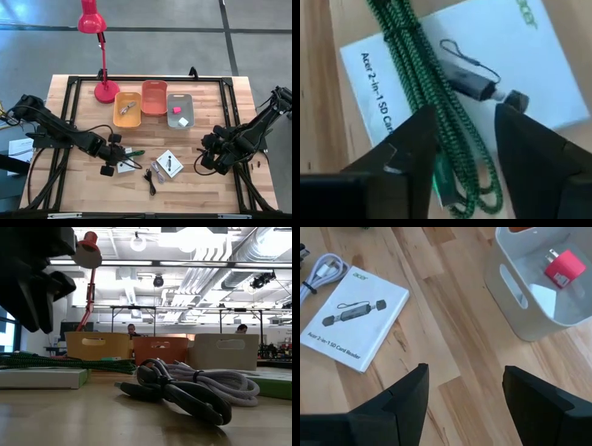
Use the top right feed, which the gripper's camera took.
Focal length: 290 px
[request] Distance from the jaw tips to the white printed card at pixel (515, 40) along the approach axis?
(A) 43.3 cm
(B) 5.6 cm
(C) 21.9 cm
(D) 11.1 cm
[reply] (B)
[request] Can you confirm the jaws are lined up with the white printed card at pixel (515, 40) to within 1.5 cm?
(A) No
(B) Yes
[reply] (A)
